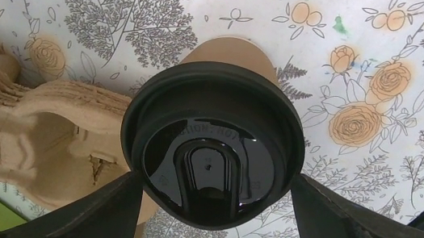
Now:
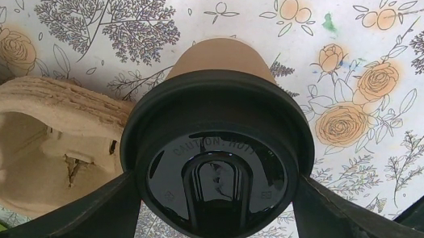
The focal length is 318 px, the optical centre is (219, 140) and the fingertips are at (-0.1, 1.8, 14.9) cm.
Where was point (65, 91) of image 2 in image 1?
[92, 93]
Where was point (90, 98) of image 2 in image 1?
[115, 99]
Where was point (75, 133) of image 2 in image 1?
[100, 132]
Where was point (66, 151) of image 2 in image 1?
[91, 151]
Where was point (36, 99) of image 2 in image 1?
[66, 100]
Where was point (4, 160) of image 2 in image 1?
[36, 158]
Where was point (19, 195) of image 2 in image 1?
[48, 192]
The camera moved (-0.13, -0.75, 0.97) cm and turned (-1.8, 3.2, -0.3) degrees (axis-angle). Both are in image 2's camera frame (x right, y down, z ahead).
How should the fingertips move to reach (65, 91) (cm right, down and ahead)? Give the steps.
Same point in image 1: (92, 93)
Lens distortion: small
With the camera's turn undone = (92, 93) rotated by (1.8, -3.2, 0.3) degrees = (70, 81)
Shift in y = 81 − 91 = -10 px
Pixels from centre = 81 − 140 = -59 px
Depth = (focal length × move down − pixels from centre × move ahead) / shift = (318 × (-0.75) − (-59) × 0.97) / (-10) = (-238.5 − (-57.23)) / (-10) = -181.27 / (-10) = 18.1 cm
Right of the camera = (x − centre x) × depth / focal length = (65 − 219) × 18.1 / 318 = -8.8 cm
Down from the camera = (y − centre y) × depth / focal length = (91 − 140) × 18.1 / 318 = -2.8 cm
Offset = (right, down, depth) − fingertips = (-8.8, -2.8, 18.1) − (-0.1, 1.8, 14.9) = (-8.7, -4.6, 3.2) cm
Between the fingers? no
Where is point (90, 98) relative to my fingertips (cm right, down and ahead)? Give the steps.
Same point in image 1: (115, 99)
Lens distortion: small
With the camera's turn undone = (115, 99) rotated by (1.8, -3.2, 0.3) degrees = (95, 87)
Shift in y = 87 − 98 = -11 px
Pixels from centre = 87 − 140 = -53 px
Depth = (focal length × move down − pixels from centre × move ahead) / shift = (318 × (-0.75) − (-53) × 0.97) / (-11) = (-238.5 − (-51.41)) / (-11) = -187.09 / (-11) = 17.0 cm
Right of the camera = (x − centre x) × depth / focal length = (90 − 219) × 17.0 / 318 = -6.9 cm
Down from the camera = (y − centre y) × depth / focal length = (98 − 140) × 17.0 / 318 = -2.2 cm
Offset = (right, down, depth) − fingertips = (-6.9, -2.2, 17.0) − (-0.1, 1.8, 14.9) = (-6.8, -4.0, 2.1) cm
Between the fingers? no
